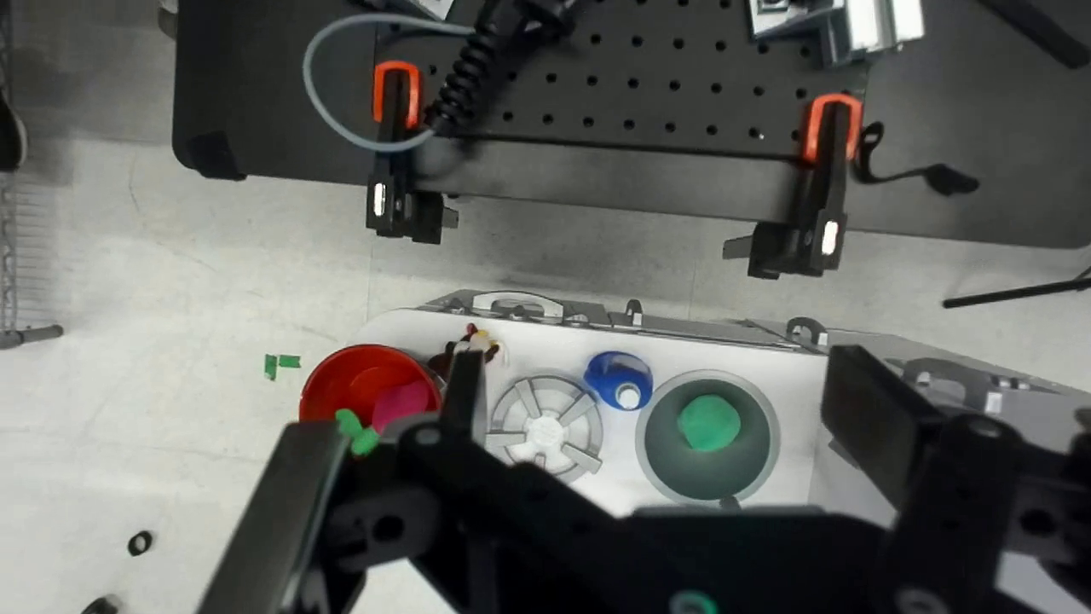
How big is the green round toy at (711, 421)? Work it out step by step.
Actual size ≈ 6.7 cm
Edge pixels: (686, 439), (733, 407)
Size in the image = √((733 − 686)² + (439 − 407)²) = 57 px
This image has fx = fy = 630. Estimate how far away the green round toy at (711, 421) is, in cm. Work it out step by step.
Depth = focal length × actual size / size in the image = 630 × 6.7 / 57 = 74.1 cm
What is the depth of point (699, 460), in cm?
75.8
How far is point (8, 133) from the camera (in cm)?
104.1
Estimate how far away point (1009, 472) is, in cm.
10.5
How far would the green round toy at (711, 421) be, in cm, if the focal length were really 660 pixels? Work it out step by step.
Depth = focal length × actual size / size in the image = 660 × 6.7 / 57 = 77.6 cm
